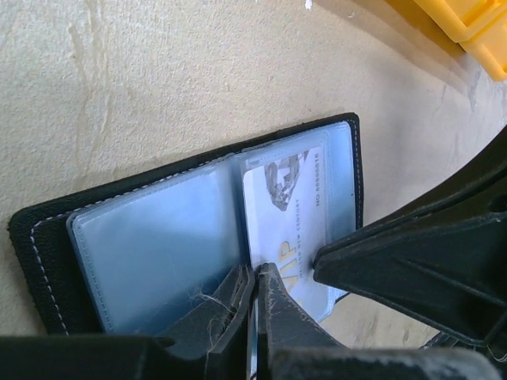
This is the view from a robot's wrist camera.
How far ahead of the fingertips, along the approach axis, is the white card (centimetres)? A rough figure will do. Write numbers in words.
Three centimetres.
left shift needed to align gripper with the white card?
No.
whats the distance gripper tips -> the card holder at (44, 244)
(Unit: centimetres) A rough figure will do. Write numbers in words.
Eight centimetres.
